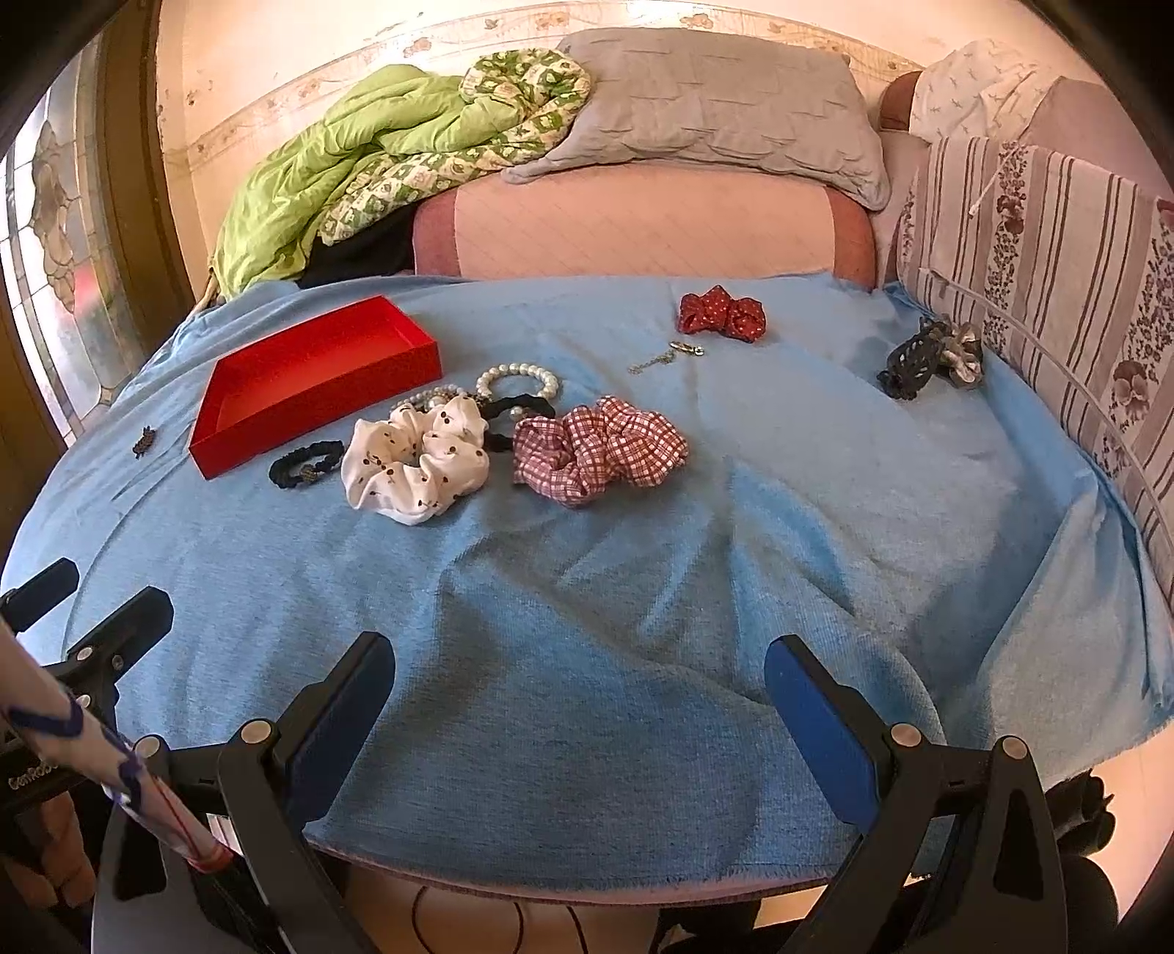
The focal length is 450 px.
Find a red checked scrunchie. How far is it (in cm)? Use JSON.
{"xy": [569, 459], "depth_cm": 23.6}
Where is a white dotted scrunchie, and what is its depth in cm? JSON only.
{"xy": [446, 435], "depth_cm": 23.9}
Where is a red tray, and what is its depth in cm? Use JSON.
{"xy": [323, 369], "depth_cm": 40.9}
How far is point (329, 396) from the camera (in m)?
0.319
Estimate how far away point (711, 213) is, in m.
0.576
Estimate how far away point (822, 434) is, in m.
0.281
